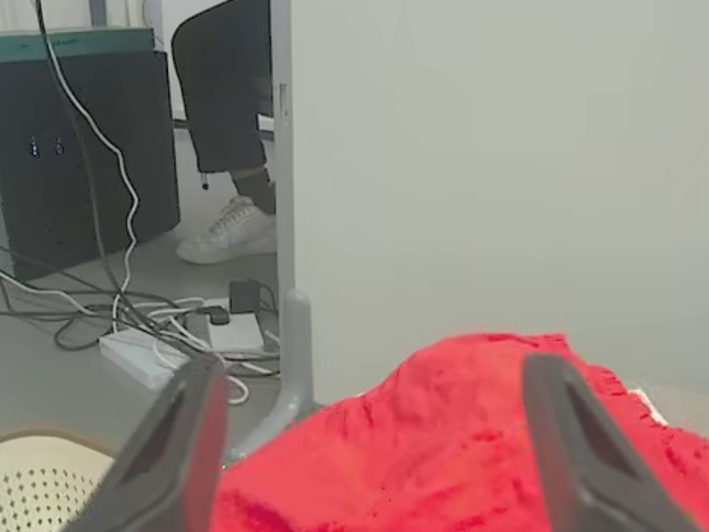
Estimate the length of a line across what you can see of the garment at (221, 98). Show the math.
Physical size ≈ 37.3 cm
Opposite edges: (221, 3), (221, 172)
Size in the image = 172 − 3 = 169 px
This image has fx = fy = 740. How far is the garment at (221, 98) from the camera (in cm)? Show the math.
Distance from the camera = focal length × physical size ÷ size in the image = 740 × 37.3 ÷ 169 = 163.3 cm
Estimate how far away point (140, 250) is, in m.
1.888
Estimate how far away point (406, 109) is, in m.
0.822
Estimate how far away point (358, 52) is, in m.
0.822
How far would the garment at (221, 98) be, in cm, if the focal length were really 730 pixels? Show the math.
Distance from the camera = focal length × physical size ÷ size in the image = 730 × 37.3 ÷ 169 = 161.1 cm
